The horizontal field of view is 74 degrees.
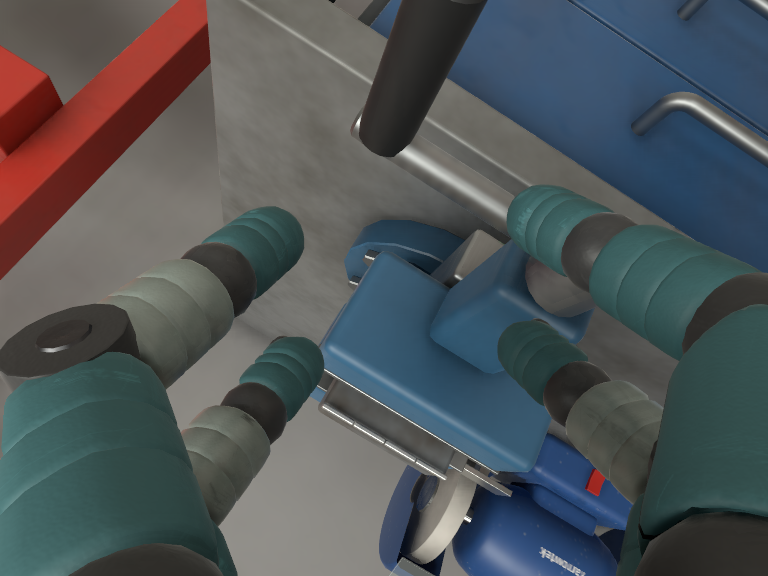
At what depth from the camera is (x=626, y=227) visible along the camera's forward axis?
3.65 inches

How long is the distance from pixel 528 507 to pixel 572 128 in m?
0.440

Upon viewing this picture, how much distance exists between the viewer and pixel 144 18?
3.481 ft

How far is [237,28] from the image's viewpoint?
297 mm

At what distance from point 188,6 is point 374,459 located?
0.760 metres

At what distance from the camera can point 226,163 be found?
1.454 feet

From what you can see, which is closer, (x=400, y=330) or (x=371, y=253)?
(x=400, y=330)

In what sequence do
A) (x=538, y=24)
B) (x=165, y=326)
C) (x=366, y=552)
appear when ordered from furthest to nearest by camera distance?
(x=366, y=552)
(x=538, y=24)
(x=165, y=326)

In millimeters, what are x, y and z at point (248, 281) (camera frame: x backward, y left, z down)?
(-99, 26, -1)

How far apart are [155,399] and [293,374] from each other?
0.059 metres

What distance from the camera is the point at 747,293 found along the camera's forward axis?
70 millimetres

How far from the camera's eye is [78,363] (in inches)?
2.69

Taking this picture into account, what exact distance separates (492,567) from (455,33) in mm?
590

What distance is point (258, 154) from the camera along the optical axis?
0.404 metres

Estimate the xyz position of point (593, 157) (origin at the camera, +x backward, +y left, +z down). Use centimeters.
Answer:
(-33.7, -13.8, -8.6)

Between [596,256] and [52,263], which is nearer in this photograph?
[596,256]

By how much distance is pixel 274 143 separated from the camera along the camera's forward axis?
0.380 m

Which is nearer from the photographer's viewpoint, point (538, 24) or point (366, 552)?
point (538, 24)

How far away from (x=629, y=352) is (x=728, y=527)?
374mm

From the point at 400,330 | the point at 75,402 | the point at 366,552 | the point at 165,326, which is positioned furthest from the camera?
the point at 366,552

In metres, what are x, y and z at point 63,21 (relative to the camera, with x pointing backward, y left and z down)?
(-1.012, 0.636, -0.529)

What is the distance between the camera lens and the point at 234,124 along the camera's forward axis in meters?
0.385

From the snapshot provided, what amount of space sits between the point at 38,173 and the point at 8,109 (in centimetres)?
7.0
